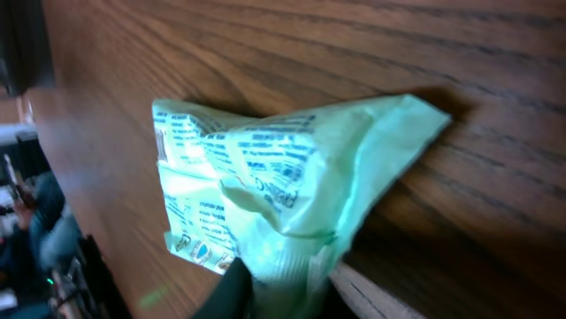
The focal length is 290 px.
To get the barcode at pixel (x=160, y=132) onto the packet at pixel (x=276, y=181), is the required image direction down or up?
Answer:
Down.
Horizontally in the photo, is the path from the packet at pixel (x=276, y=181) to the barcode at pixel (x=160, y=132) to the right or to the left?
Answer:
Left.
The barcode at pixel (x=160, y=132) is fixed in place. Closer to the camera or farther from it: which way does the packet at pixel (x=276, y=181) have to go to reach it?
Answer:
Farther.
